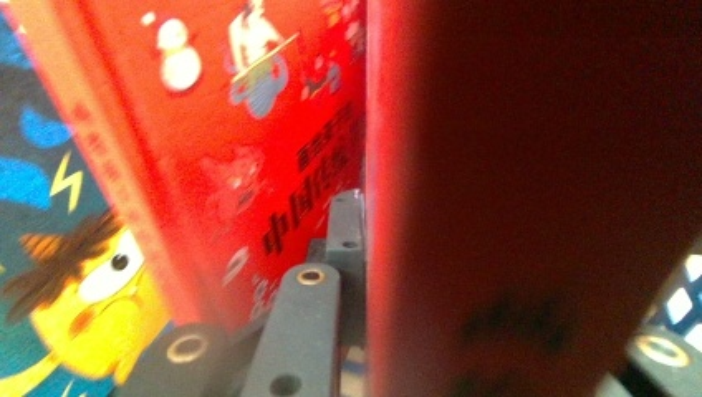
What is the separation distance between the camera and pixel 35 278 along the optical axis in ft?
0.443

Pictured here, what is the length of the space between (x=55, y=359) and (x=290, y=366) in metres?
0.150

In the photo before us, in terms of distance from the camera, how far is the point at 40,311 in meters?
0.138

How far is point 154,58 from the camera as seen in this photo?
68 millimetres

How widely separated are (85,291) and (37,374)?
33mm

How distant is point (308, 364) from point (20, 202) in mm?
136

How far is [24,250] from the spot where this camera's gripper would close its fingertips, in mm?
130

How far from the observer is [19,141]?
12.5cm

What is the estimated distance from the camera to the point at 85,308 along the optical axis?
0.499ft

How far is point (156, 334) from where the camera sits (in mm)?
184

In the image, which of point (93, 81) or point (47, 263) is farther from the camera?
point (47, 263)

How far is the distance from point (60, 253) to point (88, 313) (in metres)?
0.031

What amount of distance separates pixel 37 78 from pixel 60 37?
0.099m

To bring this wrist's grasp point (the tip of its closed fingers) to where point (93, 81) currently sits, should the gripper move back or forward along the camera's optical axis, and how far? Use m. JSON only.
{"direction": "back", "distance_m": 0.053}

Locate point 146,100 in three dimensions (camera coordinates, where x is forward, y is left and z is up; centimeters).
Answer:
(6.8, 3.9, 1.9)

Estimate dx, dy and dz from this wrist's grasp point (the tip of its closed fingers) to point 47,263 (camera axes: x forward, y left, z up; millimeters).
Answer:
(25, 126, -19)

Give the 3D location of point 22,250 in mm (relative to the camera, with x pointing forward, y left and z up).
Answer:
(130, 119, -19)

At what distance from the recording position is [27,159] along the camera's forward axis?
0.127 metres

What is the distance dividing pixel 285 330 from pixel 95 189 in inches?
5.18

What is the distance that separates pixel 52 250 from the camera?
138mm

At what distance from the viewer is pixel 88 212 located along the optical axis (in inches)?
5.80

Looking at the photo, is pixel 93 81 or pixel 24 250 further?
pixel 24 250

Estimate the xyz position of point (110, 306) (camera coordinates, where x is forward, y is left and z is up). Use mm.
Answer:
(161, 108, -49)
